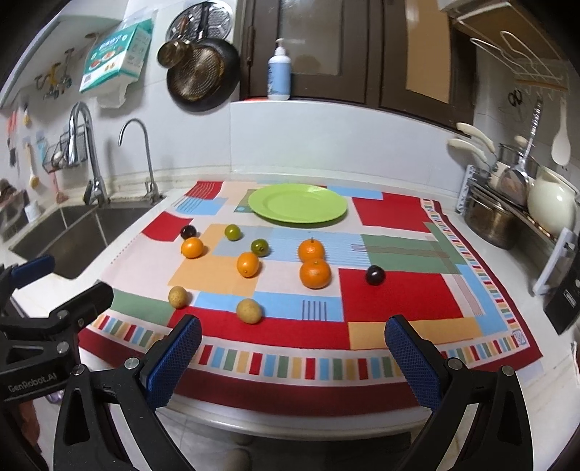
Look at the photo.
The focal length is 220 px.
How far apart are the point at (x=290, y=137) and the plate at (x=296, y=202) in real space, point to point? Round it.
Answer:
Just about 19 cm.
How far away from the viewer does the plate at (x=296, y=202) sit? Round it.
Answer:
Depth: 51 cm.
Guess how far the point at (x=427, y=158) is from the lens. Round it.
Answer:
I'd estimate 52 cm.
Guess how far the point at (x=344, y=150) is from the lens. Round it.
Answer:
Roughly 54 cm from the viewpoint.
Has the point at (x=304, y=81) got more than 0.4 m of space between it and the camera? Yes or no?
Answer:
yes
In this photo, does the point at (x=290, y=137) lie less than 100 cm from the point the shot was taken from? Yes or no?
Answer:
yes
